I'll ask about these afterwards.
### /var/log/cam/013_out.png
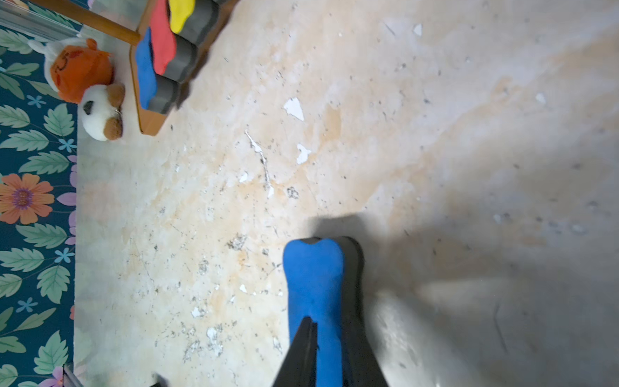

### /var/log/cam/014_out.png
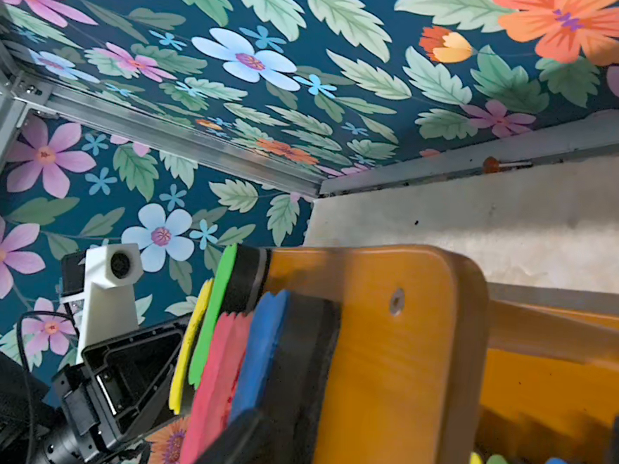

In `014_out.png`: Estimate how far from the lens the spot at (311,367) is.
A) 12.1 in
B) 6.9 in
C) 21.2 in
B) 6.9 in
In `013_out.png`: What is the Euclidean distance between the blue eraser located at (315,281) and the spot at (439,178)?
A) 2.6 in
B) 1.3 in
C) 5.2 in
A) 2.6 in
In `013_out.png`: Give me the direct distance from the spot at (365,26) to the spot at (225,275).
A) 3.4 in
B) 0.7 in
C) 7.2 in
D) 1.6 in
C) 7.2 in
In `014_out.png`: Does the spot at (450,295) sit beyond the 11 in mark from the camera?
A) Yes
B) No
B) No
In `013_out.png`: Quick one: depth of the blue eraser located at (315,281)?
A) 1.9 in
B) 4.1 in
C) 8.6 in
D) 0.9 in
B) 4.1 in
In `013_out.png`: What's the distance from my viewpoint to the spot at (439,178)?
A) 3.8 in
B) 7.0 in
A) 3.8 in
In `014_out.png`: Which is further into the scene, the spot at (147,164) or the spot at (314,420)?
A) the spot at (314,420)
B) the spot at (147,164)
B) the spot at (147,164)
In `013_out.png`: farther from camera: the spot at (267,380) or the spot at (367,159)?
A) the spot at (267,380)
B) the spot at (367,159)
A) the spot at (267,380)
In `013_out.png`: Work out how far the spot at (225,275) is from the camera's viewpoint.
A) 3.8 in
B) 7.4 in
B) 7.4 in
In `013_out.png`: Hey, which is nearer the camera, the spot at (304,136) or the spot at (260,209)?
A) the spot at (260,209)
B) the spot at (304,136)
B) the spot at (304,136)
